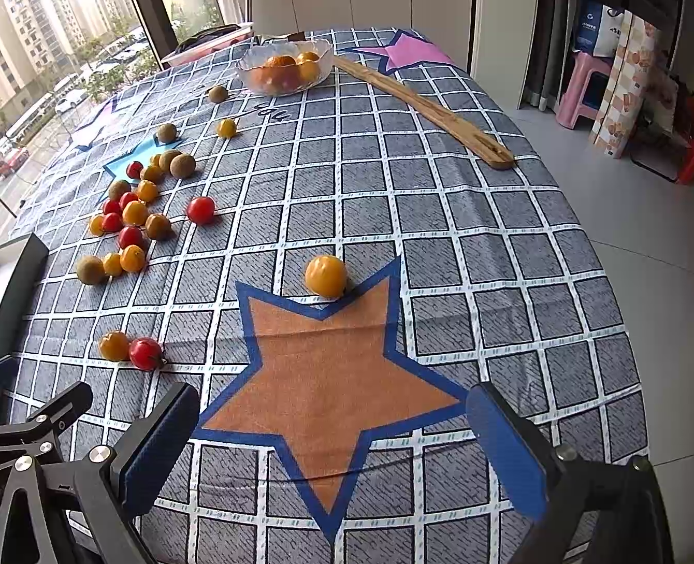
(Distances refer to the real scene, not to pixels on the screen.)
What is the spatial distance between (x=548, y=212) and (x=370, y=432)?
0.204 m

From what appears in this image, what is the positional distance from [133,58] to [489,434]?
16.361ft

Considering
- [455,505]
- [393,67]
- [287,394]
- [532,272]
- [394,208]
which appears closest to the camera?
[455,505]

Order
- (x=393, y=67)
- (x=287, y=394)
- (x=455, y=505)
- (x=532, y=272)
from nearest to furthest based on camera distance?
(x=455, y=505), (x=287, y=394), (x=532, y=272), (x=393, y=67)

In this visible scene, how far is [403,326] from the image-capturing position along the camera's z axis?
0.574ft

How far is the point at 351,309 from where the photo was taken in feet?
0.604

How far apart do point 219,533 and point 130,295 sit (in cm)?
17.9

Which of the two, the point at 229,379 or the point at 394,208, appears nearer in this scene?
the point at 229,379

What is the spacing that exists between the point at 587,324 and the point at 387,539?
0.553ft

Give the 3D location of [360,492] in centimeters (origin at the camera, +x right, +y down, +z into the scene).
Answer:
(0.8, 10.1, 13.0)

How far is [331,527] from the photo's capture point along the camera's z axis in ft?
0.395

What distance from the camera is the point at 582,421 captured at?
129 mm

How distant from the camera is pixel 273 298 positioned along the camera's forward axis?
0.630 ft

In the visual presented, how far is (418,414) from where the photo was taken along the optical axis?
0.148m

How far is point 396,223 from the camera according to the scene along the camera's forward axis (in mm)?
215

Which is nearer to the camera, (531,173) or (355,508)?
(355,508)

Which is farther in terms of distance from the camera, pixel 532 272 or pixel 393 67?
pixel 393 67

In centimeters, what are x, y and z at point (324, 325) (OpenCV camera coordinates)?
(-1.2, 2.5, 17.9)

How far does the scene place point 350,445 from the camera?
14.3 centimetres

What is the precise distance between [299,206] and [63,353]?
23.3 centimetres

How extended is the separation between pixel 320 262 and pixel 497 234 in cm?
12.5

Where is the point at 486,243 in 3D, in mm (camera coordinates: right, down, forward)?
(93, -26, 198)

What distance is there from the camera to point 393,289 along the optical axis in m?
0.189
